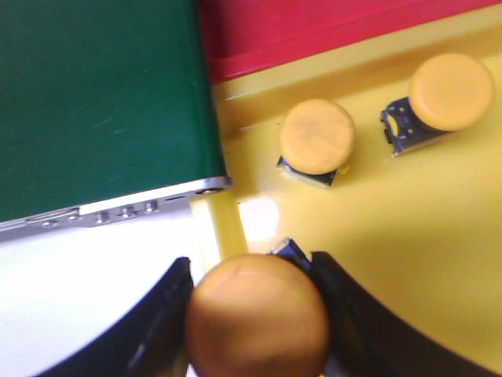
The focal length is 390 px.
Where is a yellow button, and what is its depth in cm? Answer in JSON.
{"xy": [452, 90], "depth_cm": 18.9}
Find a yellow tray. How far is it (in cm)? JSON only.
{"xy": [410, 221], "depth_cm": 24.9}
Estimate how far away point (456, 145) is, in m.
0.253
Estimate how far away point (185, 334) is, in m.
0.092
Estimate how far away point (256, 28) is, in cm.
28.4
